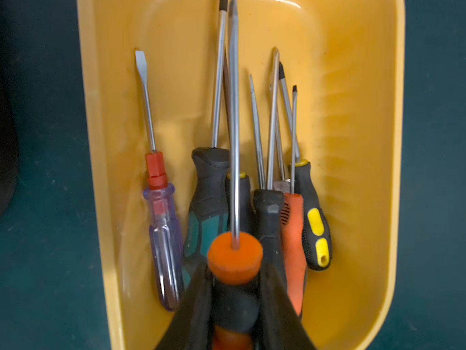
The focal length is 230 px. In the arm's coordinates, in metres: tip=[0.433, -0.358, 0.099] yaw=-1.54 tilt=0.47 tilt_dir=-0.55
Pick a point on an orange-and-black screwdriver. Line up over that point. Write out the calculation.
Orange-and-black screwdriver: pixel (234, 253)
Spot straight below the gripper: (237, 278)
Offset right in the picture ≈ -0.004 m
Offset up in the picture ≈ 0.018 m
Picture right, in the arm's axes = (cos(yaw), sin(yaw)) = (cos(-1.54), sin(-1.54)) = (0.031, -1.000)
Picture up, in the arm's axes = (-sin(yaw), cos(yaw)) = (1.000, 0.031)
Move = offset right × picture right + offset up × picture up = -0.004 × (0.031, -1.000) + 0.018 × (1.000, 0.031) = (0.018, 0.005) m
Target = tip + move = (0.433, -0.358) + (0.018, 0.005) = (0.451, -0.353) m
Distance to move = √(0.018² + 0.005²) = 0.019 m
Lined up already (within 0.02 m)? 0.019 < 0.02, so yes
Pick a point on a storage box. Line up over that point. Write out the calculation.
Storage box: pixel (373, 125)
Spot straight below the gripper: (237, 278)
Offset right in the picture ≈ 0.094 m
Offset up in the picture ≈ 0.060 m
Picture right, in the arm's axes = (cos(yaw), sin(yaw)) = (cos(-1.54), sin(-1.54)) = (0.031, -1.000)
Picture up, in the arm's axes = (-sin(yaw), cos(yaw)) = (1.000, 0.031)
Move = offset right × picture right + offset up × picture up = 0.094 × (0.031, -1.000) + 0.060 × (1.000, 0.031) = (0.063, -0.092) m
Target = tip + move = (0.433, -0.358) + (0.063, -0.092) = (0.496, -0.450) m
Distance to move = √(0.063² + (-0.092)²) = 0.112 m
Lined up already (within 0.02 m)? 0.112 ≥ 0.02, so no
